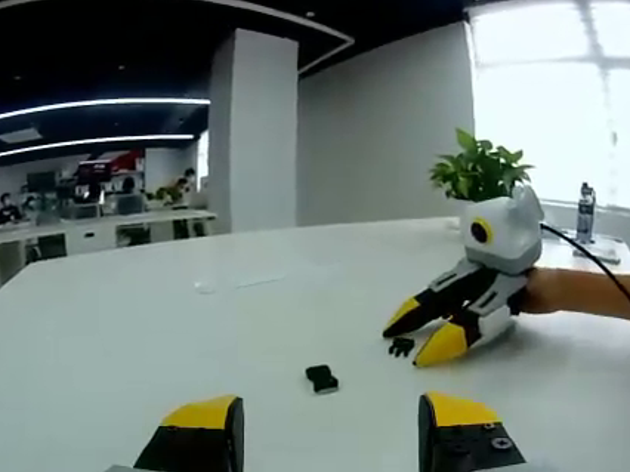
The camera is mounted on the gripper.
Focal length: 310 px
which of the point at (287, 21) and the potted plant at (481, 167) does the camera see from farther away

the point at (287, 21)

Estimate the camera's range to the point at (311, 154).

about 155.0 inches

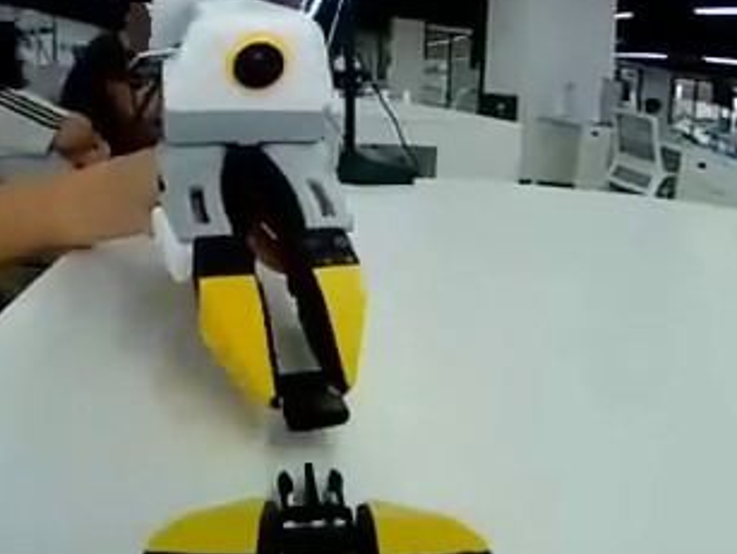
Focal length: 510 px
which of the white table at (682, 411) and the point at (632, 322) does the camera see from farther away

the point at (632, 322)

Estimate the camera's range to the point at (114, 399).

about 6.8 inches

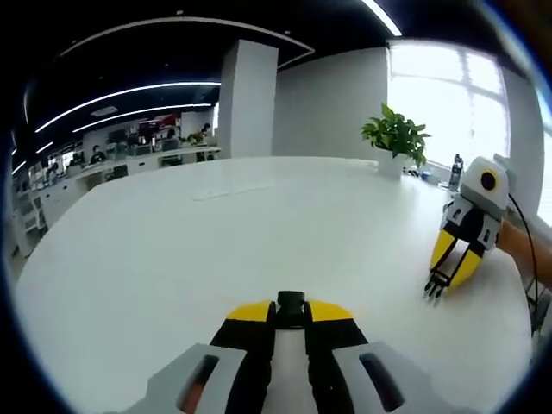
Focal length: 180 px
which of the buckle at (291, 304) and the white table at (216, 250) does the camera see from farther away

the white table

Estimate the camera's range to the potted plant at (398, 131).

about 26.9 inches

